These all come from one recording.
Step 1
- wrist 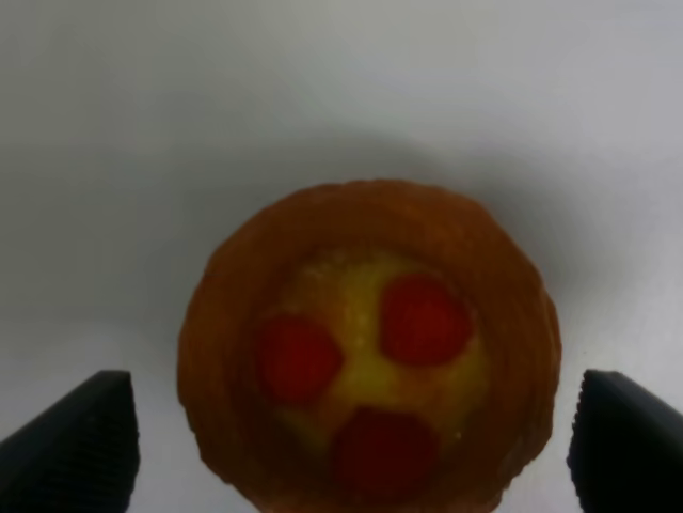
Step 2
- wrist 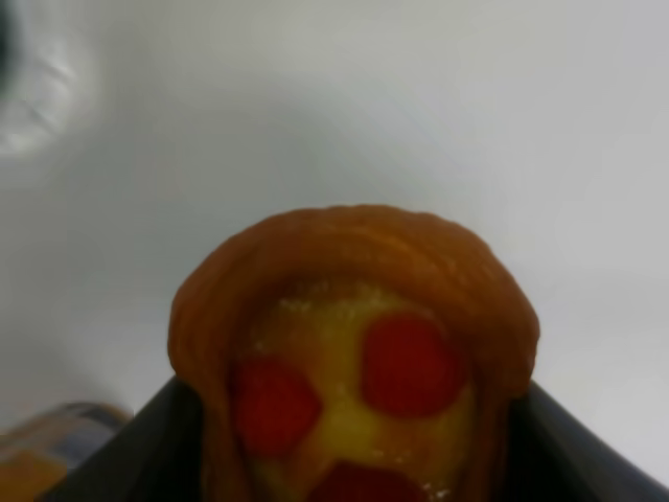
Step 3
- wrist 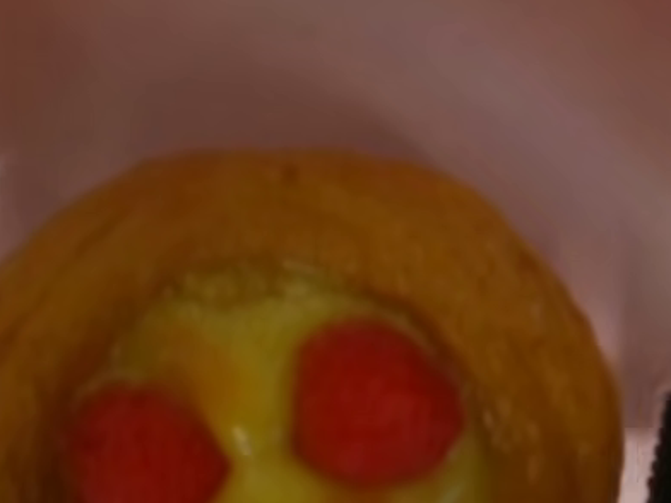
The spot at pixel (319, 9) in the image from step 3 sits 13.4 centimeters from the camera.
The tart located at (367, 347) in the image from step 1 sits 11.8 centimeters from the camera.
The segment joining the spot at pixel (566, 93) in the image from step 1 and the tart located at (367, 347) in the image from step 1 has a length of 7.1 centimeters.
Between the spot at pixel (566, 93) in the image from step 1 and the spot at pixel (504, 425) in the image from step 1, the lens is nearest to the spot at pixel (504, 425) in the image from step 1.
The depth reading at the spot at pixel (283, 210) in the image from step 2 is 21.2 centimeters.
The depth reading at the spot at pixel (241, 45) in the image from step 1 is 14.2 centimeters.
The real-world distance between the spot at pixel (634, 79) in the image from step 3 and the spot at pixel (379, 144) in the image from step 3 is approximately 3.3 centimeters.
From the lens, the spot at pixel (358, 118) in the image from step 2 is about 20.7 centimeters away.
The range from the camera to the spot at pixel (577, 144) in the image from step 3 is 13.8 centimeters.
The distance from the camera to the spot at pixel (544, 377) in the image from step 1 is 11.8 centimeters.
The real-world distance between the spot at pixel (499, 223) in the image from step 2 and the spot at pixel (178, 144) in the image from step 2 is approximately 11.0 centimeters.
